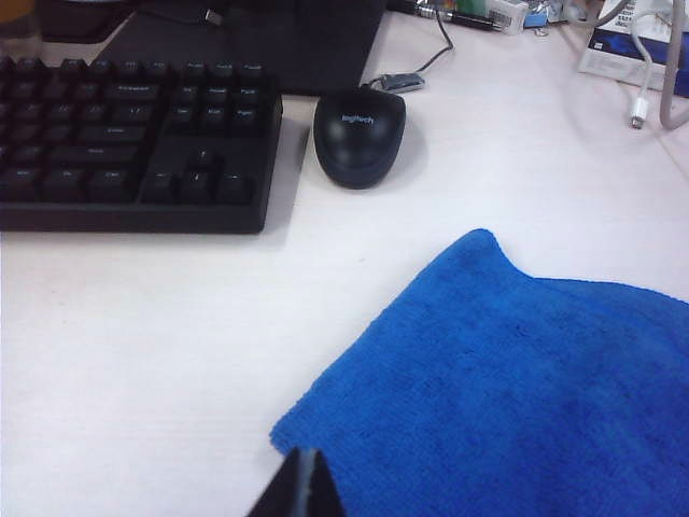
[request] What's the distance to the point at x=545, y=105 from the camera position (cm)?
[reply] about 40.6 centimeters
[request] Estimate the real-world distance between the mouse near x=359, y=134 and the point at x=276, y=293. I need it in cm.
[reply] about 12.0 centimeters
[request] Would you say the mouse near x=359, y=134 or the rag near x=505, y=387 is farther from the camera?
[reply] the mouse
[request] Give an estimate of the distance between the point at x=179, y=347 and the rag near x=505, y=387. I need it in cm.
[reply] about 14.7 centimeters
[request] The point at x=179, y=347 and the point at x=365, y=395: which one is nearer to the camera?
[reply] the point at x=365, y=395
